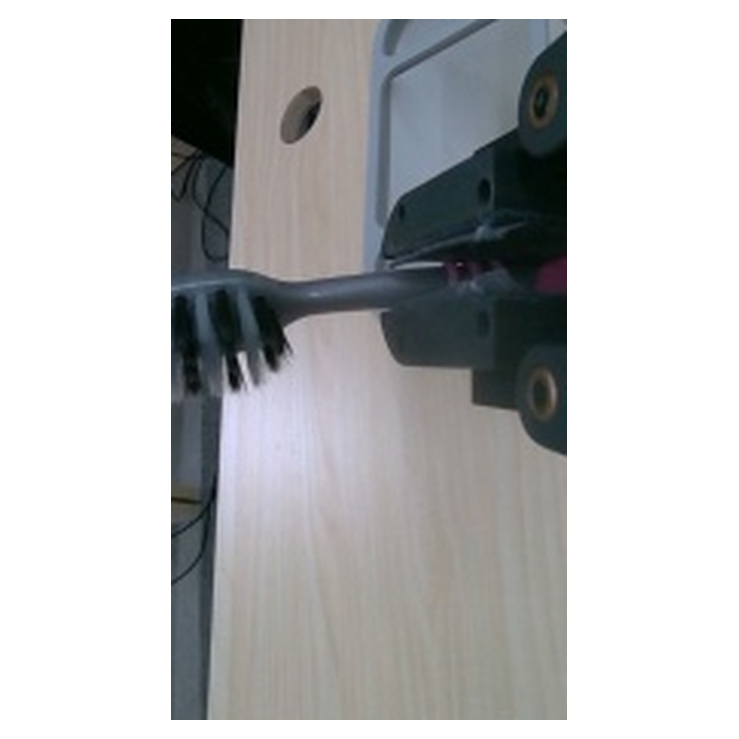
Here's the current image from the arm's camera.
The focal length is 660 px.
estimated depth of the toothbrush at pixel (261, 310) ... 95 mm.
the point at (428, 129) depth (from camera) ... 282 mm.
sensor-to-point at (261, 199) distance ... 522 mm.
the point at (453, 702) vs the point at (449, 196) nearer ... The point at (449, 196).
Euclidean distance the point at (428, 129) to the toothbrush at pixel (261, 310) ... 214 mm.
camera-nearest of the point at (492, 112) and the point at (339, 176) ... The point at (492, 112).
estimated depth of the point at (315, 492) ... 397 mm.
